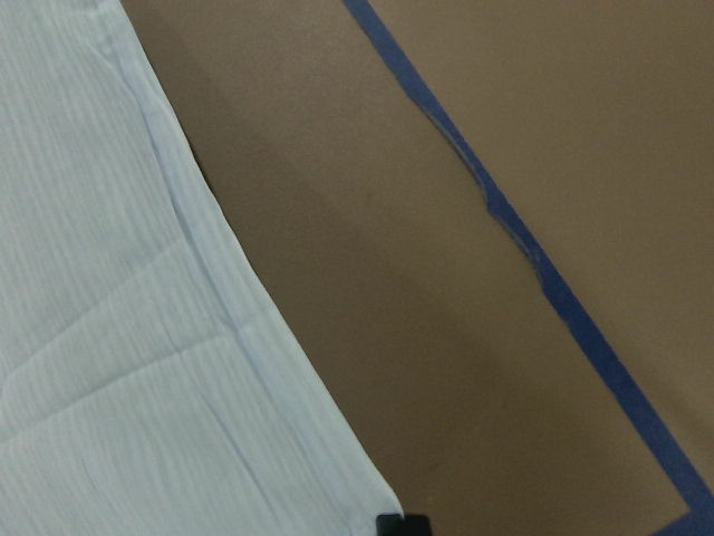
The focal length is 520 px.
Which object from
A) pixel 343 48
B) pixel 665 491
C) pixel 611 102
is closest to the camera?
pixel 665 491

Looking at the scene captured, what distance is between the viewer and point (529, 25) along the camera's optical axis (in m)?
0.230

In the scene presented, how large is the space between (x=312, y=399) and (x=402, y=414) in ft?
0.121

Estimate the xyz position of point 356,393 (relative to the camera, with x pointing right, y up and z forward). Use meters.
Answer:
(-0.001, -0.053, 0.213)

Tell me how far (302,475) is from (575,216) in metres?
0.152

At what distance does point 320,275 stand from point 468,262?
0.063 meters

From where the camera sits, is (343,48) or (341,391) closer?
(341,391)

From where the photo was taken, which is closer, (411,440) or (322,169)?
(411,440)

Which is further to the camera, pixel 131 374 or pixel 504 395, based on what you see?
pixel 131 374

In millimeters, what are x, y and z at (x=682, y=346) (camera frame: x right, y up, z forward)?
(125, -31, 199)

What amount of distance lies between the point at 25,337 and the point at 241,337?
10.2 centimetres

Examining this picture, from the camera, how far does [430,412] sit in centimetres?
20.8

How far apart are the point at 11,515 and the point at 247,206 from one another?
6.64 inches

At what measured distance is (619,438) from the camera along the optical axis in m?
0.197

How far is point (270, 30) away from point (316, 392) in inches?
6.75

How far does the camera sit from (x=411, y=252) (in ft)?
0.722

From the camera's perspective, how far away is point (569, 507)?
0.195 metres

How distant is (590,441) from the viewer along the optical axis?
0.649 ft

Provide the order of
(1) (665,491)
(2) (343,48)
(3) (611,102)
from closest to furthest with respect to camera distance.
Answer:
(1) (665,491), (3) (611,102), (2) (343,48)

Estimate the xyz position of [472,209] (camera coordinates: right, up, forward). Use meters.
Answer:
(0.049, 0.024, 0.220)

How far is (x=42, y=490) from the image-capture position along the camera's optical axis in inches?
8.79

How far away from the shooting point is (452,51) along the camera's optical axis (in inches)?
9.19

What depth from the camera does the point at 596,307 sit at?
20.6cm
